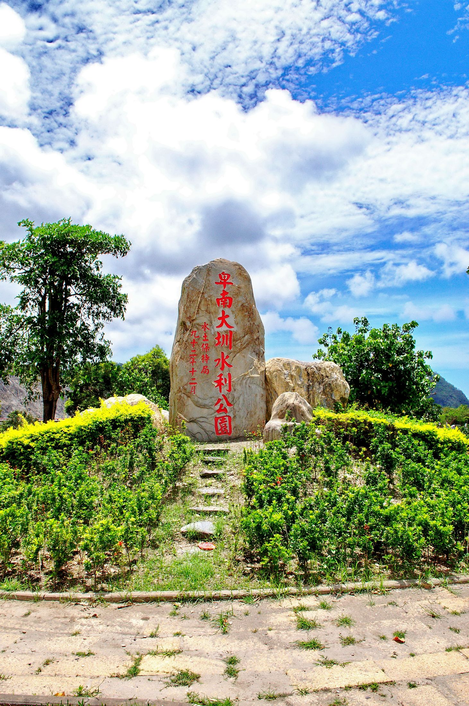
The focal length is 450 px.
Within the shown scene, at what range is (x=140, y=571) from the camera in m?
4.17

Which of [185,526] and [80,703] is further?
[185,526]

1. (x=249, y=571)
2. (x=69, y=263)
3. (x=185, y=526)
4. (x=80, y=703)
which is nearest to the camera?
(x=80, y=703)

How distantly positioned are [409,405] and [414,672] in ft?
36.4

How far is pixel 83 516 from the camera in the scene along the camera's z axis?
15.1 feet

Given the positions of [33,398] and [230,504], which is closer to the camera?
[230,504]

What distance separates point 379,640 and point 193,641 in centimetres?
130

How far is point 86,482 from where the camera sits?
532 centimetres

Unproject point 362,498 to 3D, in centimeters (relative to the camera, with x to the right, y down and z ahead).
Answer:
(130, 148, 462)

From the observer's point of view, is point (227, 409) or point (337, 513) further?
point (227, 409)

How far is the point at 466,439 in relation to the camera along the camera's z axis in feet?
25.7

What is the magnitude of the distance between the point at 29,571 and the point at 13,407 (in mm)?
28234

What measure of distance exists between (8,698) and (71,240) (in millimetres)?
12812

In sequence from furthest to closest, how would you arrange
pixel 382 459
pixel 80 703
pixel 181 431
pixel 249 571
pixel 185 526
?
1. pixel 181 431
2. pixel 382 459
3. pixel 185 526
4. pixel 249 571
5. pixel 80 703

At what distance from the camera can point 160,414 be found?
1005 cm

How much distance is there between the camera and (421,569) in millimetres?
4230

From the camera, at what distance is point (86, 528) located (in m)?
4.23

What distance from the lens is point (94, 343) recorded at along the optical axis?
572 inches

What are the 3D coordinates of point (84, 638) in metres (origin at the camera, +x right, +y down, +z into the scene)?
(-1.06, 2.03, 3.22)

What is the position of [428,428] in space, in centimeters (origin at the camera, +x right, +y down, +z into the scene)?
(333, 130, 779)

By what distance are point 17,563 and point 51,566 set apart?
36 cm

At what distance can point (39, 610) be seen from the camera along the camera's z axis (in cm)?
365

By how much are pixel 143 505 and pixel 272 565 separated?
1.44 m
